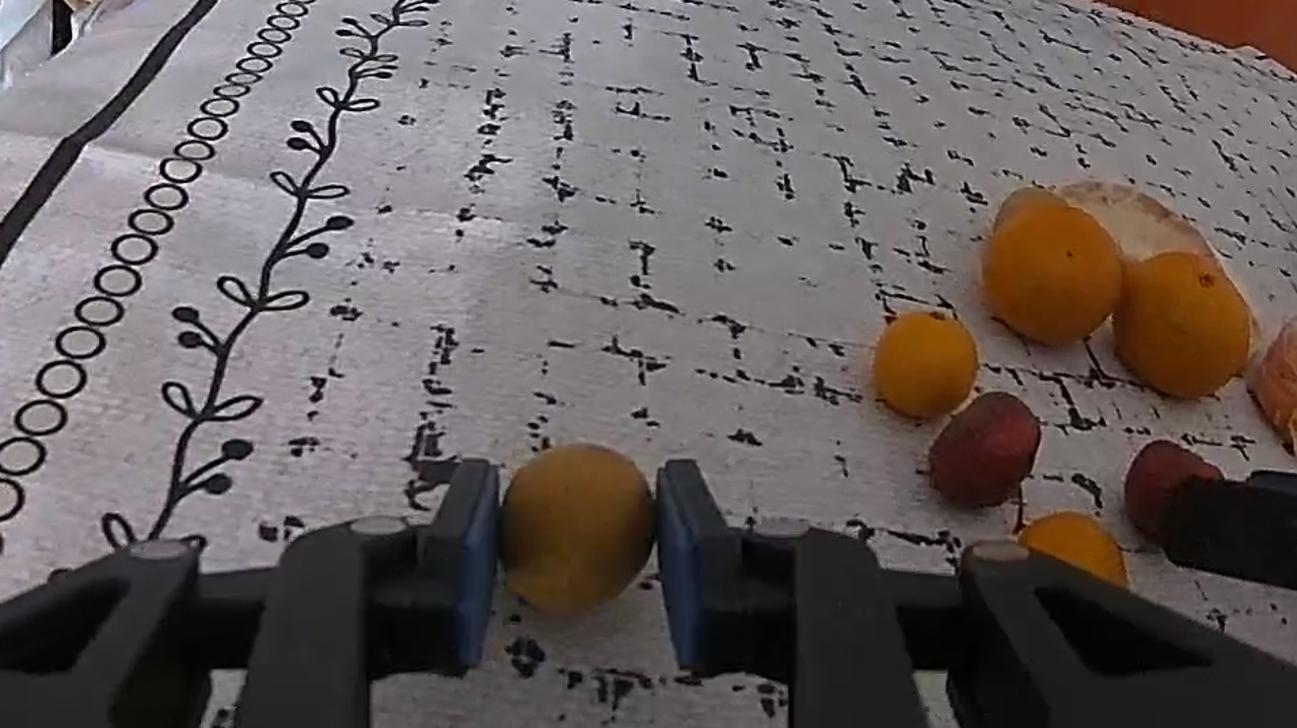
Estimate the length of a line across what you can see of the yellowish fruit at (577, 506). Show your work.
Actual size: about 2.5 cm
Endpoints: (577, 443), (577, 612)
Size in the image = 612 - 443 = 169 px
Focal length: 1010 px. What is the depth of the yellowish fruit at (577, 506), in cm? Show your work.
Distance = focal length * actual size / size in the image = 1010 * 2.5 / 169 = 14.9 cm
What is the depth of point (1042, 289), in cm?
24.6
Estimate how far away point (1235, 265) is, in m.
0.323
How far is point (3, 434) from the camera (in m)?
0.167
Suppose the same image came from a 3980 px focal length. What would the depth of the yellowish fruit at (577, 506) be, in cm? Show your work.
Distance = focal length * actual size / size in the image = 3980 * 2.5 / 169 = 58.9 cm
